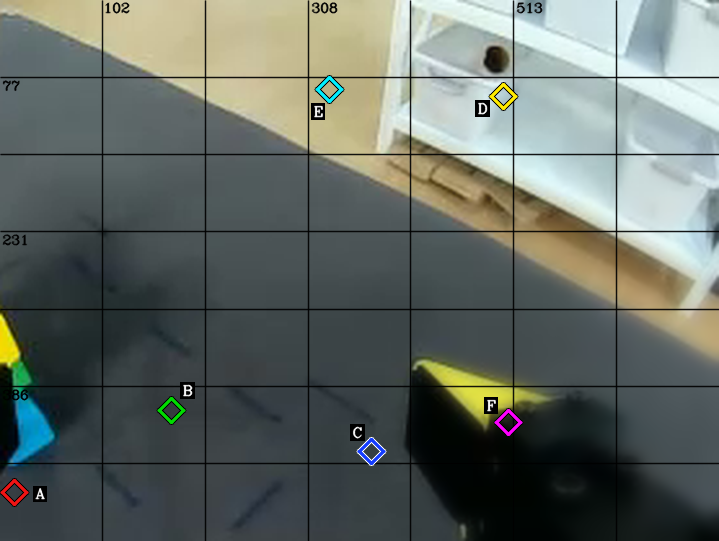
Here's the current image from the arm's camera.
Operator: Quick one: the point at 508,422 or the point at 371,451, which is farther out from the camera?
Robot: The point at 371,451 is further.
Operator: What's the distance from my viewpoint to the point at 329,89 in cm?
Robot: Depth: 208.3cm.
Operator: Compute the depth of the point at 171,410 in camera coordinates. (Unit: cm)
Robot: Around 27.8cm.
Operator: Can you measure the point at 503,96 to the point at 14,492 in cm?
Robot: Somewhere around 162.5cm.
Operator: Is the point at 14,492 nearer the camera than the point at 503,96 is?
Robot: Yes
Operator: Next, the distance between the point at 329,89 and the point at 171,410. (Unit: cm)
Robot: I'd say 197.0cm.
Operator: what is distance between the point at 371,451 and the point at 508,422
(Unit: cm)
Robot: roughly 21.2cm
